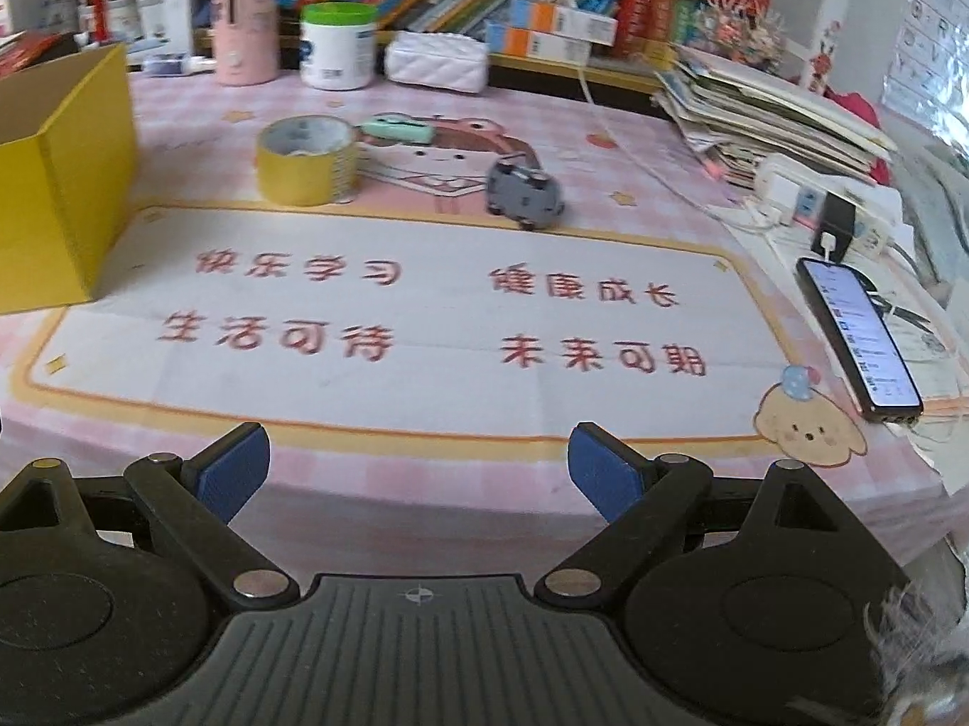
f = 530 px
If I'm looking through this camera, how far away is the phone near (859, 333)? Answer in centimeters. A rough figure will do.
About 31 centimeters.
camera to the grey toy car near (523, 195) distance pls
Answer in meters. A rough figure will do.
About 0.39 meters.
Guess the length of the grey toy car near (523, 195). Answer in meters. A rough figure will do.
About 0.06 meters.
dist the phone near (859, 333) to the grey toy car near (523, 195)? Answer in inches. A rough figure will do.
About 12 inches.
